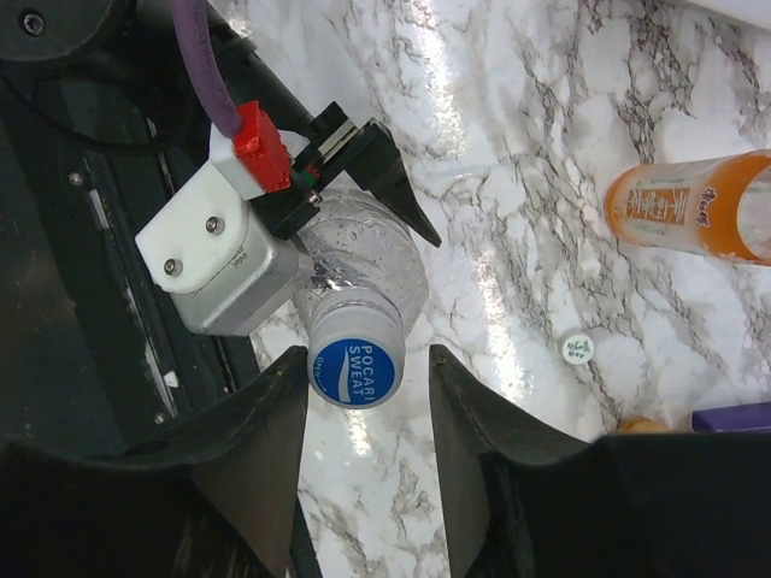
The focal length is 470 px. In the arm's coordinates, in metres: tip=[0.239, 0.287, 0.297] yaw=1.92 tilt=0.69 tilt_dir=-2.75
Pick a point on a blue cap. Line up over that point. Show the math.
Blue cap: at (355, 367)
Spot straight below the gripper: (369, 353)
Gap right in the image ≈ -0.004 m
Gap up in the image ≈ -0.002 m
Image right, in the arm's axes = (cos(yaw), sin(yaw)) = (cos(1.92), sin(1.92)) = (-0.342, 0.940)
Image up, in the arm's axes = (-sin(yaw), cos(yaw)) = (-0.940, -0.342)
Move = gap right * image right + gap up * image up = -0.004 * (-0.342, 0.940) + (-0.002) * (-0.940, -0.342) = (0.003, -0.003) m
Goal = tip + move = (0.239, 0.287) + (0.003, -0.003) = (0.242, 0.284) m
Length of the move = sqrt(0.003^2 + (-0.003)^2) = 0.004 m
Already lined up (within 0.02 m)? 0.004 < 0.02, so yes
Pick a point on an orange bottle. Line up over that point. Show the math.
Orange bottle: at (687, 208)
Spot straight below the gripper: (369, 353)
Gap right in the image ≈ 0.176 m
Gap up in the image ≈ 0.044 m
Image right, in the arm's axes = (cos(yaw), sin(yaw)) = (cos(1.92), sin(1.92)) = (-0.342, 0.940)
Image up, in the arm's axes = (-sin(yaw), cos(yaw)) = (-0.940, -0.342)
Move = gap right * image right + gap up * image up = 0.176 * (-0.342, 0.940) + 0.044 * (-0.940, -0.342) = (-0.102, 0.150) m
Goal = tip + move = (0.239, 0.287) + (-0.102, 0.150) = (0.137, 0.437) m
Length of the move = sqrt((-0.102)^2 + 0.150^2) = 0.181 m
Already lined up (within 0.02 m)? 0.181 >= 0.02, so no
